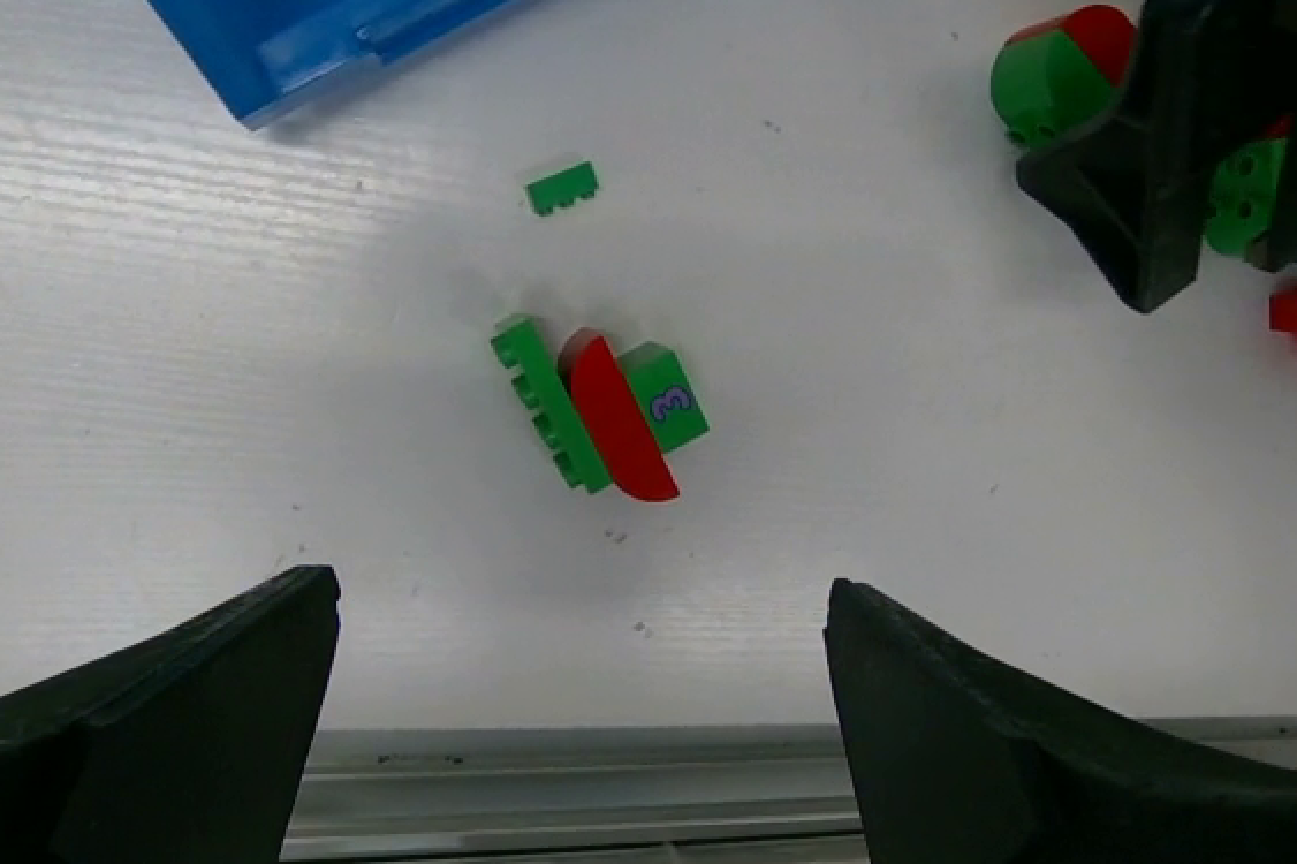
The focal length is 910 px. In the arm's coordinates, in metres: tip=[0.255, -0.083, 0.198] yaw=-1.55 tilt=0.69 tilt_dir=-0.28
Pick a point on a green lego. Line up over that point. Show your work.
Green lego: pixel (650, 367)
Where the gripper would land: (474, 423)
Offset right in the picture ~ 0.057 m
Offset up in the picture ~ 0.022 m
Picture right, in the arm's axes = (cos(yaw), sin(yaw)) = (cos(-1.55), sin(-1.55)) = (0.021, -1.000)
Picture up, in the arm's axes = (-sin(yaw), cos(yaw)) = (1.000, 0.021)
Move = offset right * picture right + offset up * picture up = 0.057 * (0.021, -1.000) + 0.022 * (1.000, 0.021) = (0.023, -0.057) m
Goal = tip + move = (0.255, -0.083) + (0.023, -0.057) = (0.278, -0.140) m
Distance to move = sqrt(0.023**2 + (-0.057)**2) = 0.061 m
Already lined up (within 0.02 m)? 0.061 >= 0.02, so no
